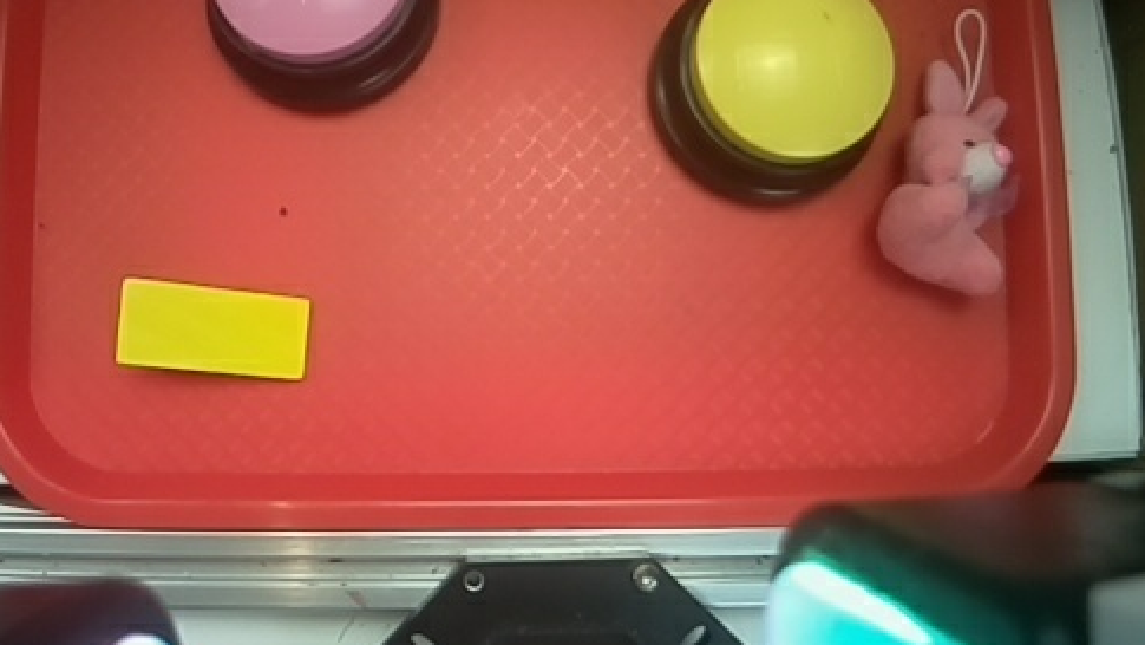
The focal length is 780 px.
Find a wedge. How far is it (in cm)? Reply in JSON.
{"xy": [213, 327], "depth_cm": 27.3}
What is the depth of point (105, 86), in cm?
29.2
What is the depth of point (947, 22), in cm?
28.8
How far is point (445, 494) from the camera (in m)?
0.273
